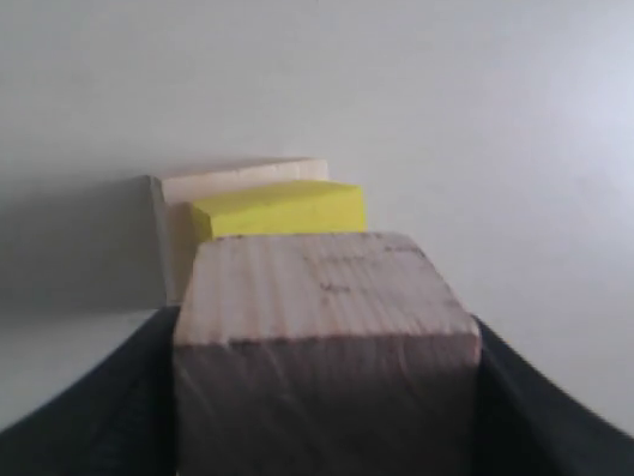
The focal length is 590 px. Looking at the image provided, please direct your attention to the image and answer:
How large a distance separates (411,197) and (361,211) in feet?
0.576

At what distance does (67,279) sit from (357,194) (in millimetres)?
187

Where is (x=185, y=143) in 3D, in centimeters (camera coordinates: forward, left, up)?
(34.3, 7.7, 5.5)

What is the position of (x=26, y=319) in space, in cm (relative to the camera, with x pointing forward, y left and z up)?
(32.5, 15.6, -4.4)

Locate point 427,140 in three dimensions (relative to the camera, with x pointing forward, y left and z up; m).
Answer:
(0.398, -0.075, 0.066)

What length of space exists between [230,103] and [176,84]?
0.033 meters

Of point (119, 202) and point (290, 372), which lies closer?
point (290, 372)

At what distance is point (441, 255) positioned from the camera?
41.3 centimetres

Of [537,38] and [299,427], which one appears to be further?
[537,38]

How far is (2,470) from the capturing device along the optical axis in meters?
0.067

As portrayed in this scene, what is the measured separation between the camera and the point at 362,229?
0.760ft

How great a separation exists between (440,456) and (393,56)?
34.4 centimetres

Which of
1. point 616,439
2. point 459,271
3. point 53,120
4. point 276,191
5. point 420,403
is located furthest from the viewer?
point 459,271

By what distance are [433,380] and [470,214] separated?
1.106 ft

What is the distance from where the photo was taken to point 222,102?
0.347m

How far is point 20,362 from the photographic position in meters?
0.327

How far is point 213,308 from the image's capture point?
9.9 cm

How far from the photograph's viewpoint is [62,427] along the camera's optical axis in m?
0.076

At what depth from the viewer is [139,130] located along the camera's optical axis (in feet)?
1.093

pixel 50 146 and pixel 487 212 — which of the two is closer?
pixel 50 146

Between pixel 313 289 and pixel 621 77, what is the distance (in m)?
0.436

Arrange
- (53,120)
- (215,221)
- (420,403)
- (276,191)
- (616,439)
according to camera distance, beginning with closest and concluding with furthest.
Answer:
1. (616,439)
2. (420,403)
3. (215,221)
4. (276,191)
5. (53,120)

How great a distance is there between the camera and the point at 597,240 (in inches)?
18.07
